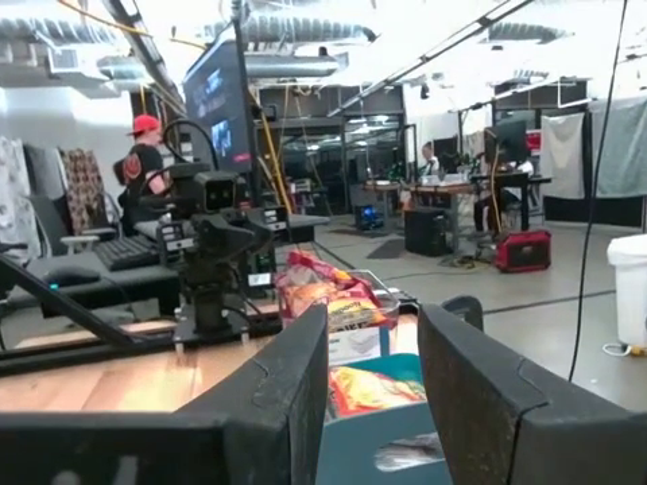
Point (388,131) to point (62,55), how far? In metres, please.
3.816 m
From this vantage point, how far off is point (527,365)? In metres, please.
0.070 m
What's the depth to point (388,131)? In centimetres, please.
555.2 cm
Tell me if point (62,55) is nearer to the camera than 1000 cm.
yes
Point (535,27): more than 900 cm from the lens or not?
no
